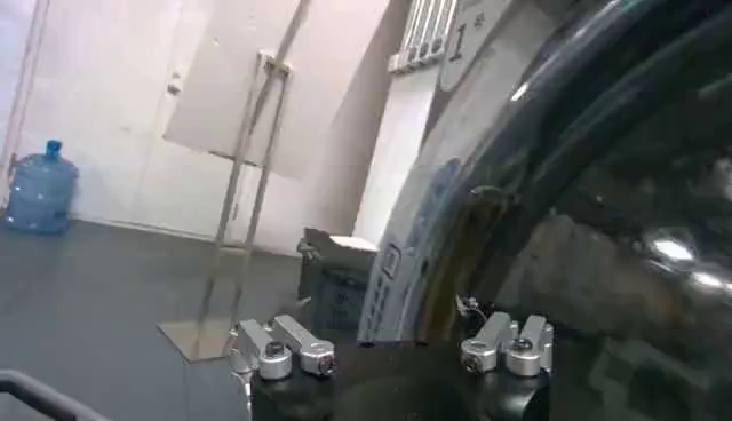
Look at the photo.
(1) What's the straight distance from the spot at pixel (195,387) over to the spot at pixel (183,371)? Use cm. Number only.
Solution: 9.4
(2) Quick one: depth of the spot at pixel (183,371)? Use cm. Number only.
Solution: 115.2
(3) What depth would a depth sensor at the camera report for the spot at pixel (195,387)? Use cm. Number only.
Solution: 108.7
